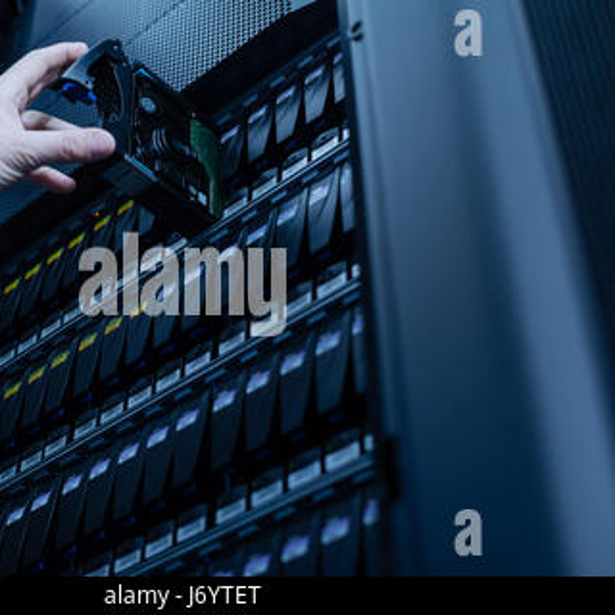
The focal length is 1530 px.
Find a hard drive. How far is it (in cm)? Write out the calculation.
Pixel: (150, 139)
Edge pixels: (89, 52), (212, 221)
Apparent size = sqrt((212 - 89)^2 + (221 - 52)^2) = 209 px
Actual size ≈ 17.2 cm
Distance from the camera = focal length * actual size / apparent size = 1530 * 17.2 / 209 = 125.9 cm
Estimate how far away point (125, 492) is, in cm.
120.4
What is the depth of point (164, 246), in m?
1.334
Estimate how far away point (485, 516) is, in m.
0.886
